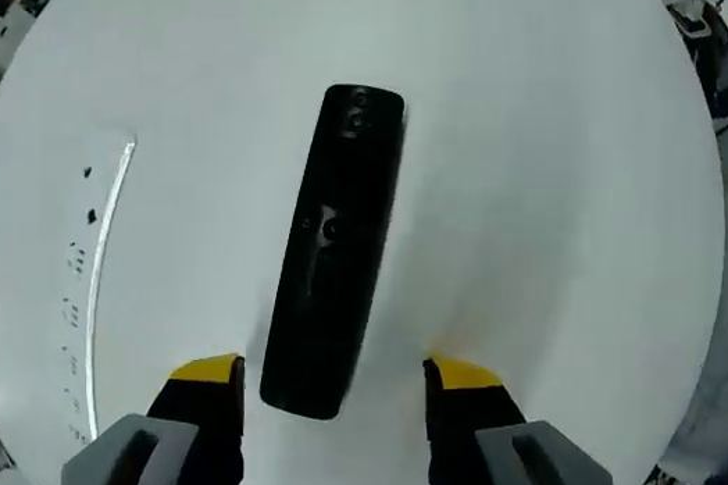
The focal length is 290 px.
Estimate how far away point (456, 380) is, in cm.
8.4
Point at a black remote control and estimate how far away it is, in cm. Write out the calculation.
Location: (346, 192)
Opposite edges: (287, 241), (380, 260)
Size in the image = √((380 - 287)² + (260 - 241)²) = 95 px
Physical size ≈ 4.2 cm
Depth = focal length · physical size / size in the image = 290 · 4.2 / 95 = 12.8 cm
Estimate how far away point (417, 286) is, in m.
0.134
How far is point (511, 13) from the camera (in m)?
0.149
